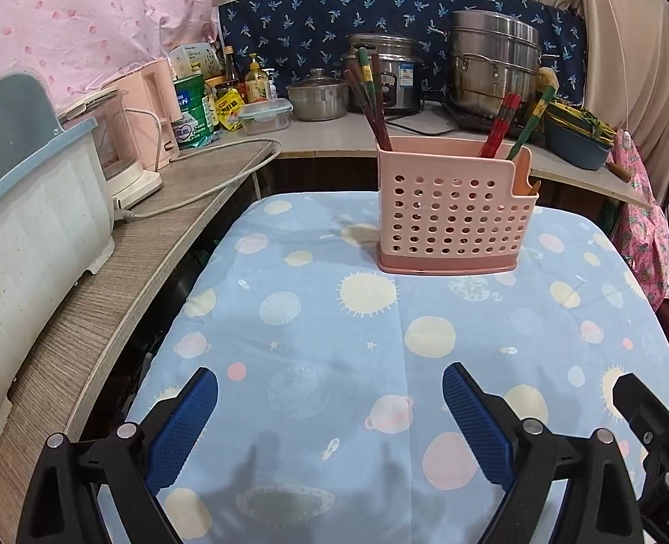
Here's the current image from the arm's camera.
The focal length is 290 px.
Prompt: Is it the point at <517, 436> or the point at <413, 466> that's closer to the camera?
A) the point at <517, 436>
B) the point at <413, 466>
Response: A)

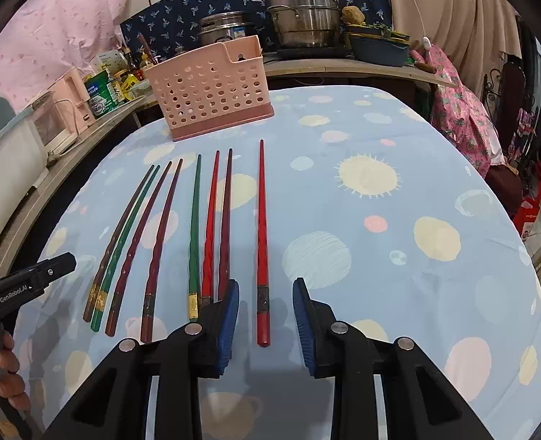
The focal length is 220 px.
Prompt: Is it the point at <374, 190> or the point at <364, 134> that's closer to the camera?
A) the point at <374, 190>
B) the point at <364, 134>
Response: A)

